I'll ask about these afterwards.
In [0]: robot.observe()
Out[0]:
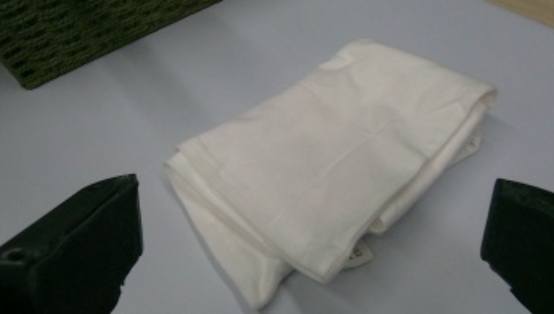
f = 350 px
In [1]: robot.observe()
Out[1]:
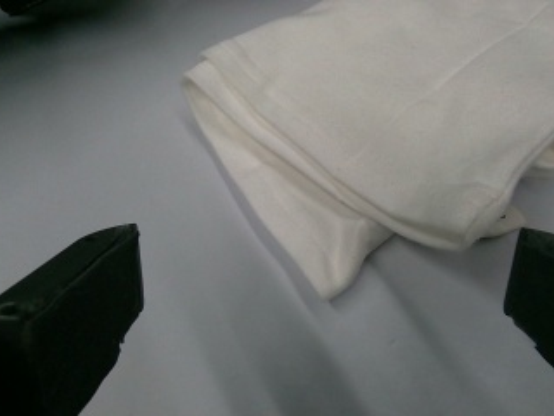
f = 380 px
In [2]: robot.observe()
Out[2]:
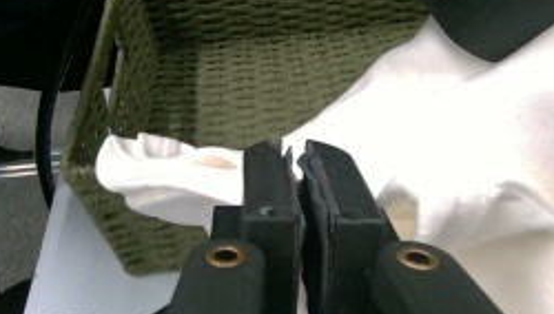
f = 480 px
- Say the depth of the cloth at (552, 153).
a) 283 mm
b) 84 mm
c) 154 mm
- b
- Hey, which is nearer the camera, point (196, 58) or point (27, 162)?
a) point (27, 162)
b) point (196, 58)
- b
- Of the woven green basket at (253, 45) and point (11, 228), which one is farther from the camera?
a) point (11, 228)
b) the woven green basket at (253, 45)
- a
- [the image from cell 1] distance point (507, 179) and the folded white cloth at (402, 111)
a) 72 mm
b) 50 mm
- b
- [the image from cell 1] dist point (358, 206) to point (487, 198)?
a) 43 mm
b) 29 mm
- a
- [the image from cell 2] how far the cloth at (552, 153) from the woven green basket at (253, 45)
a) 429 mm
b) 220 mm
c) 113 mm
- a
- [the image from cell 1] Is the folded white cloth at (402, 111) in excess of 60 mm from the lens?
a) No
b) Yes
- b
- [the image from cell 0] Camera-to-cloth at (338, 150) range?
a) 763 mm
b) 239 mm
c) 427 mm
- b
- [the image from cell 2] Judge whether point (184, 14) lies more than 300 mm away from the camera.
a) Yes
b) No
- a
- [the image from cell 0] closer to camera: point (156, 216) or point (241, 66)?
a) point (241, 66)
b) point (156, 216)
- b
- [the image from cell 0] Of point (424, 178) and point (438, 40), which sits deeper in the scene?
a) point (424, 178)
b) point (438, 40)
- b
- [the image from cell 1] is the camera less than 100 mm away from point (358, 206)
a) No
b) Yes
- a
